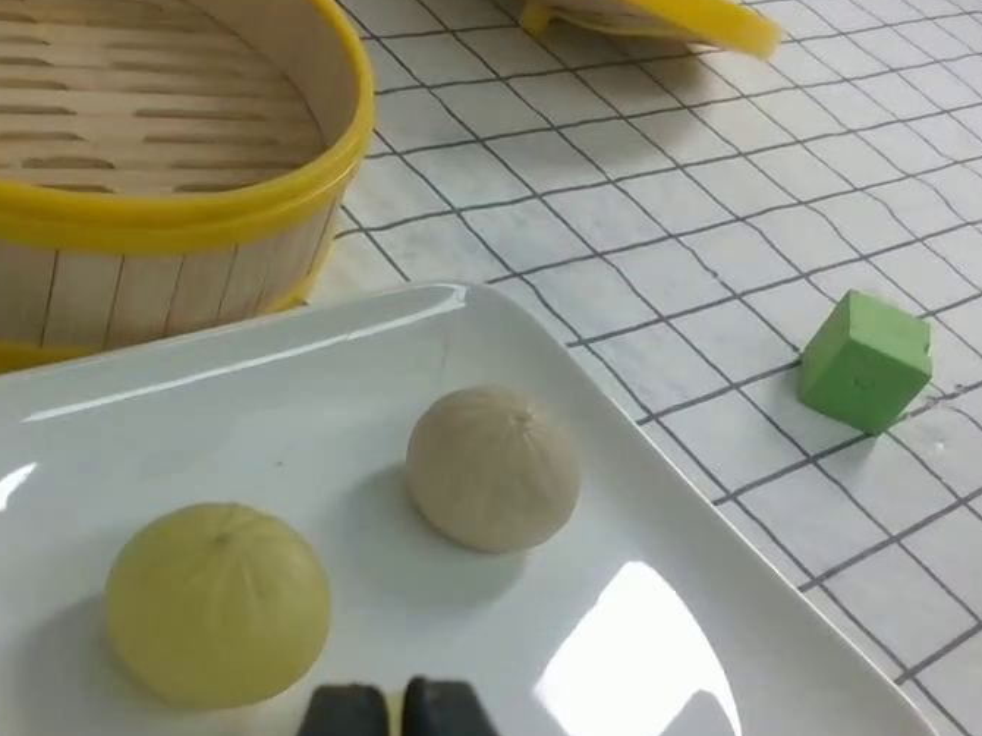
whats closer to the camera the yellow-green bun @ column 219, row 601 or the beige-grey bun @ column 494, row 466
The yellow-green bun.
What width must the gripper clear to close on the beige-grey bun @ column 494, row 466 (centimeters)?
5.1 centimeters.
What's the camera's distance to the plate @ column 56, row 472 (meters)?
0.362 meters.
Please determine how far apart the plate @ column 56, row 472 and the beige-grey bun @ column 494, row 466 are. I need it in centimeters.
12.1 centimeters.
